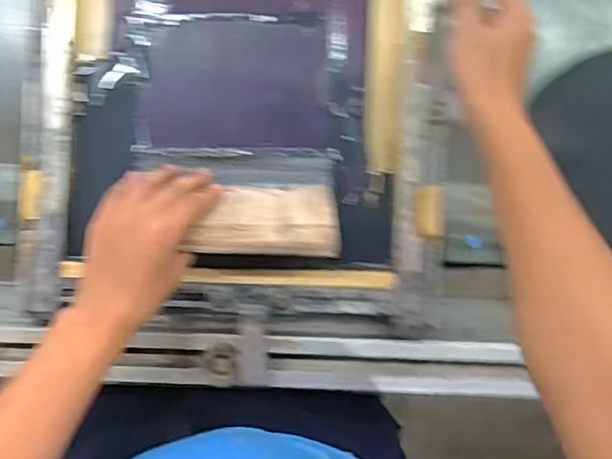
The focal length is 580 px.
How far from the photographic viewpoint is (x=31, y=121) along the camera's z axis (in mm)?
530

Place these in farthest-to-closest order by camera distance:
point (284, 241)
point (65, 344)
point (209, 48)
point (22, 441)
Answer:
1. point (209, 48)
2. point (284, 241)
3. point (65, 344)
4. point (22, 441)

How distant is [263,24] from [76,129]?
0.214m

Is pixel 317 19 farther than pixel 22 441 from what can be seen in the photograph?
Yes

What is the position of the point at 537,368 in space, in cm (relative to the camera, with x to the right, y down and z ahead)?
(14.7, 8.8, 40.2)

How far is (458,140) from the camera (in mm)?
549

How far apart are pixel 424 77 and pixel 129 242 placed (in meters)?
0.313

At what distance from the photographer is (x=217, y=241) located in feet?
1.617

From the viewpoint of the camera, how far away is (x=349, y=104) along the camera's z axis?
57.5 centimetres

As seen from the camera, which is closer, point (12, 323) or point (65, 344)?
point (65, 344)

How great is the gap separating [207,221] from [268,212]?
0.054 m

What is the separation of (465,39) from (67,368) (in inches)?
15.45

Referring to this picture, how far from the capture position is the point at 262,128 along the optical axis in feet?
1.909

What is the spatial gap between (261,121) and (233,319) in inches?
7.78

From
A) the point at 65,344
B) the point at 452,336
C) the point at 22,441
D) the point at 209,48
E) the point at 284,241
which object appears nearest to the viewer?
the point at 22,441

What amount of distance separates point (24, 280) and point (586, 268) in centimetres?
47.0

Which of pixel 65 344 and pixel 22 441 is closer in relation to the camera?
pixel 22 441

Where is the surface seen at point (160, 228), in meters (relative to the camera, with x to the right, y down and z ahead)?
(-0.113, -0.001, 0.441)

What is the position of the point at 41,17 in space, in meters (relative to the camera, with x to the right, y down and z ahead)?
(-0.253, -0.203, 0.523)

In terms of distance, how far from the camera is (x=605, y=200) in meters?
1.128

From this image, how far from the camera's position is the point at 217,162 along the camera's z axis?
56.1 centimetres

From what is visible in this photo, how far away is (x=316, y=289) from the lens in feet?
1.831

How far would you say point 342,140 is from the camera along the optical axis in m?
0.578
